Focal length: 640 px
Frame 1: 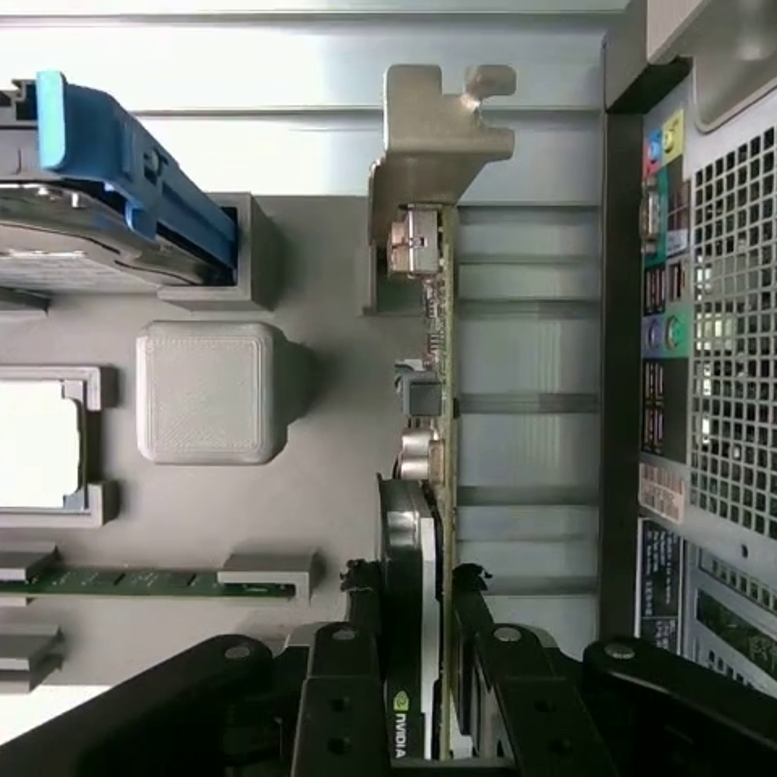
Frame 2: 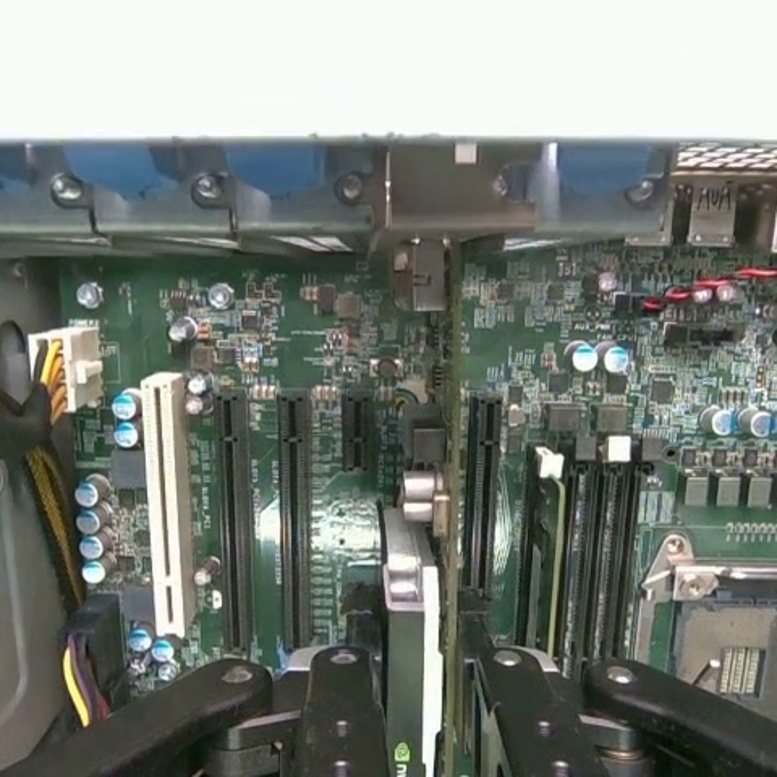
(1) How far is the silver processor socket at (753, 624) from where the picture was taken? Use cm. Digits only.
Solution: 22.0
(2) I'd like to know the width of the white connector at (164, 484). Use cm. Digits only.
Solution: 1.3
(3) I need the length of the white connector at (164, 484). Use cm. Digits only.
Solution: 8.8
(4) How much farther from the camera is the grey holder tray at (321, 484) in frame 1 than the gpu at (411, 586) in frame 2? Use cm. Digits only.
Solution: 14.1
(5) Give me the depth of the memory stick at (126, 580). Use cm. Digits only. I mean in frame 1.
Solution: 25.7
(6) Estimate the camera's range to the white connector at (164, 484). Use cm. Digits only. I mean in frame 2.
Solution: 20.3
